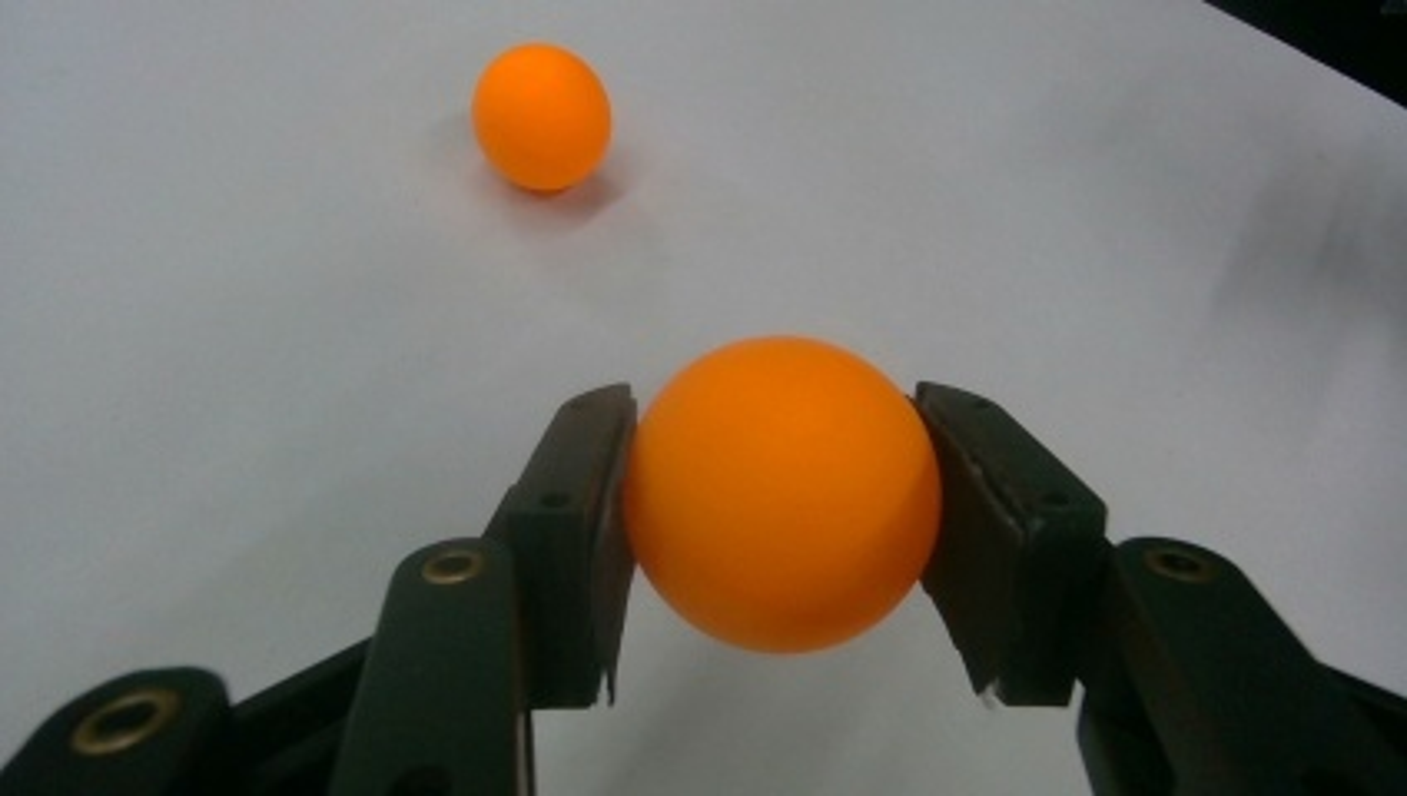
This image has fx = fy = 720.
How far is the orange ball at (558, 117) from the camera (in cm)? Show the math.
Physical size ~ 3.7 cm
Edge pixels: (472, 117), (608, 117)
Size in pixels = 608 - 472 = 136 px
Distance from the camera = focal length * physical size / size in pixels = 720 * 3.7 / 136 = 19.6 cm
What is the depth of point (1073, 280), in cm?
24.6
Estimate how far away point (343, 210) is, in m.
0.206
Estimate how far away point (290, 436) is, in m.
0.169
